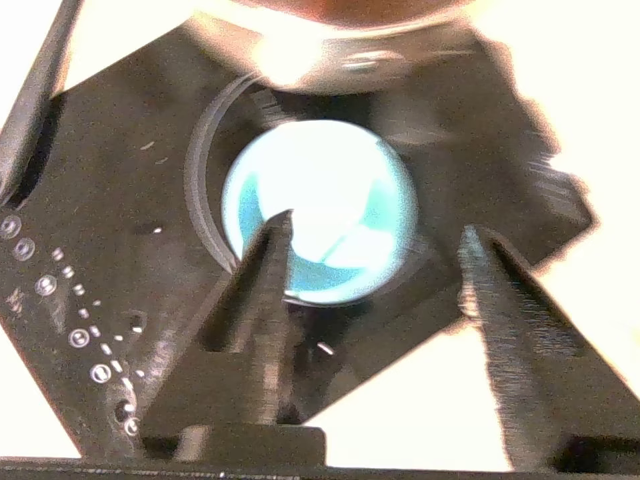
Please tell me the depth of the black hob located at (111,253) as seen from the camera. (in inches) Leave out the unit.
14.0
What's the range from the camera to the spot at pixel (207,79)? (in inches) Leave out the unit.
14.3
Find the distance between the spot at pixel (218,127) and the camera. (in inches) Leave out the unit.
14.2
quick q: the spot at pixel (90,359) under 10 inches from the cam?
No
What distance is the spot at pixel (519,37) from the camera at? (in inches) Leave out the unit.
14.5
is the spot at pixel (420,129) closer than 20 inches to the camera
Yes
From the camera, how far is the spot at pixel (417,250)? (in inches) Leave out the unit.
13.5
The spot at pixel (24,217) is how far from the camera? (in inches) Leave out the unit.
14.2
